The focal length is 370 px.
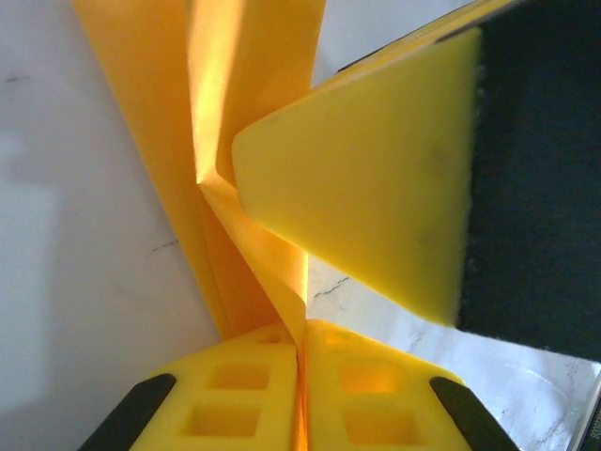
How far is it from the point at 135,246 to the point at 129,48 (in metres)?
0.037

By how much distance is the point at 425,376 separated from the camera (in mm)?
64

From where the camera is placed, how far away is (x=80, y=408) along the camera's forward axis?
2.60 inches

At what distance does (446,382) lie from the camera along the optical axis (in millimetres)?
62

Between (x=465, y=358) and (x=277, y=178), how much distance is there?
14.6cm

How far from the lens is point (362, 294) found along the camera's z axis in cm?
11.5

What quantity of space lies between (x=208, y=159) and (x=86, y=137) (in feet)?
0.070

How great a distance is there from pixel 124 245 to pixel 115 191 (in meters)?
0.010

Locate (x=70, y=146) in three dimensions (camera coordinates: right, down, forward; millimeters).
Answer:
(-40, -14, 64)

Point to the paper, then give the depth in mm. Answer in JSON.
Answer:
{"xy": [244, 85], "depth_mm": 75}

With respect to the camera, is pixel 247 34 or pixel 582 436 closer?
pixel 247 34

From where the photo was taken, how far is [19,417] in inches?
2.38

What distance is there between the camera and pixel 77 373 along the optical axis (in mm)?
65

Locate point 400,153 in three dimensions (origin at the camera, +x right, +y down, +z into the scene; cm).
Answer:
(1.2, -0.8, 4.2)

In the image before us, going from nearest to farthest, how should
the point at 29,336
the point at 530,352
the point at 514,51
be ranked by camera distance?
the point at 514,51 < the point at 29,336 < the point at 530,352

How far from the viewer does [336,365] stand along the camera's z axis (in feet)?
0.227

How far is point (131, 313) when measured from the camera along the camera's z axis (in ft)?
0.234

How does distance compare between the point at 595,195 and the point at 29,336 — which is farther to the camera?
the point at 29,336
